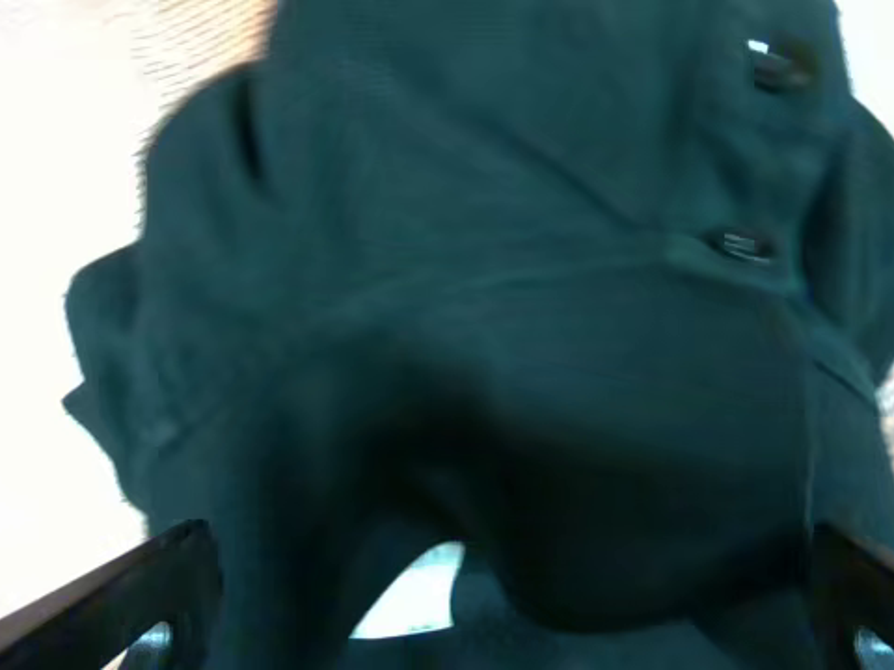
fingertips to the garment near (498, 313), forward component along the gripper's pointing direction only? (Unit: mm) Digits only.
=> 27
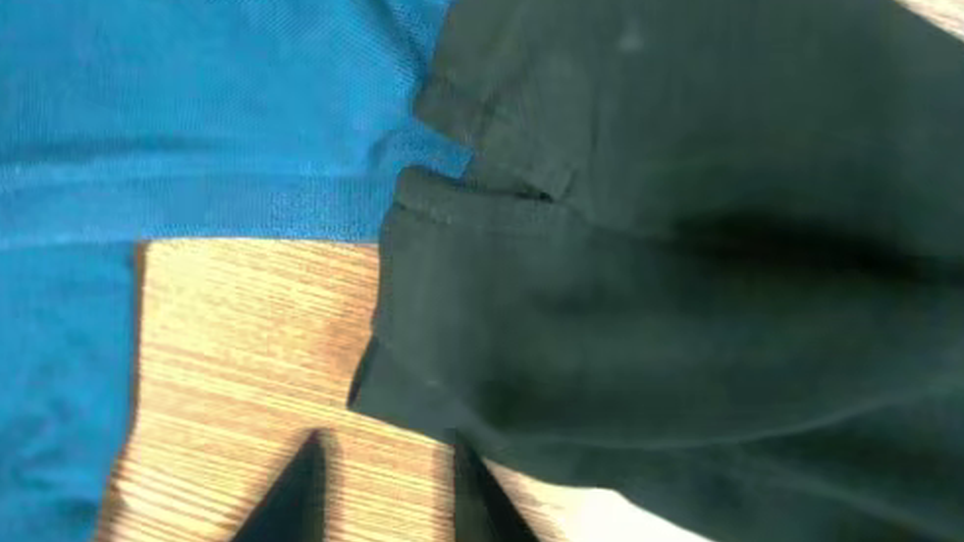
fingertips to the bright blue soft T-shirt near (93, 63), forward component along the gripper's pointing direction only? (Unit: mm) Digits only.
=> 102
